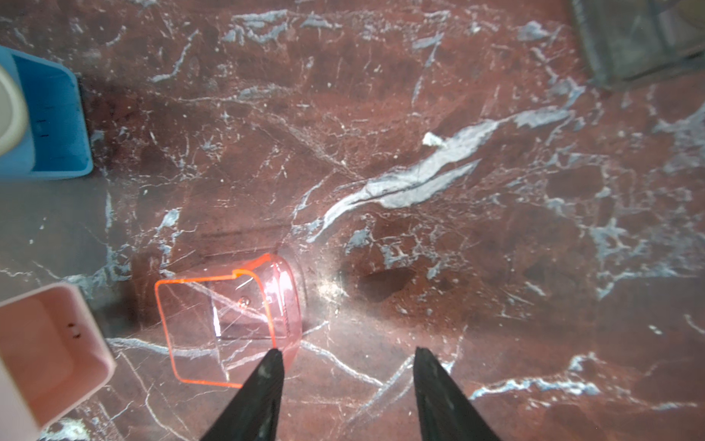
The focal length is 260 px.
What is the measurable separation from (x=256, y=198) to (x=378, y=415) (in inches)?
5.21

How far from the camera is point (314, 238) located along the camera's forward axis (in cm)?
13.6

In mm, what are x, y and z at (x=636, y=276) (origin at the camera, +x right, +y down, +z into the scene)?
(124, 23, 115)

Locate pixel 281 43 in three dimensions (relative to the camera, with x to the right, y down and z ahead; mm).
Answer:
(-34, -81, 123)

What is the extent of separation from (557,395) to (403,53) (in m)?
0.169

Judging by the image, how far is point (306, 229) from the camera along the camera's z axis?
0.136m

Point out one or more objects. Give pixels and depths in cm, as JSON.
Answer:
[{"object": "tray", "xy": [229, 323], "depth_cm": 15.4}]

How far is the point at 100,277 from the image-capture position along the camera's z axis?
165mm

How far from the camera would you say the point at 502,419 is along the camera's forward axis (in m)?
0.136

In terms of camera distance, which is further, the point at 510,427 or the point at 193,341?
the point at 193,341

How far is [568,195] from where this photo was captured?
0.374ft

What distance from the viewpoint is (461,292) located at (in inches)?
5.06

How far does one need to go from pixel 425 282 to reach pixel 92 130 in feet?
0.682

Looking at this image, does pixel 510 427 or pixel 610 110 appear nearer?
pixel 610 110

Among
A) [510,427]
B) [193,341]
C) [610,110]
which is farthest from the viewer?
[193,341]

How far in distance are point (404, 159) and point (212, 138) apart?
4.04 inches

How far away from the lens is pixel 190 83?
0.134m

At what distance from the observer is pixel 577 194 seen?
11.3 centimetres
